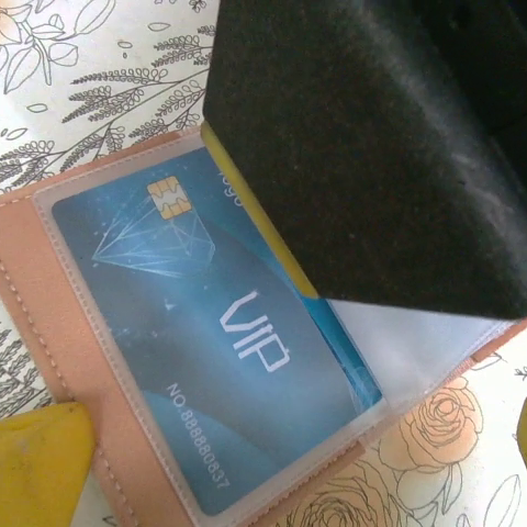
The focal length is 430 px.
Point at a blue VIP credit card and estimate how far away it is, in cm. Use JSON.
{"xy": [247, 370], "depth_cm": 11.1}
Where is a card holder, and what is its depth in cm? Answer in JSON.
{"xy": [13, 242], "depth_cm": 10.5}
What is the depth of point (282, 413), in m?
0.111
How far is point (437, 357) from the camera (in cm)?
12.2
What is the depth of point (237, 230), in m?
0.118
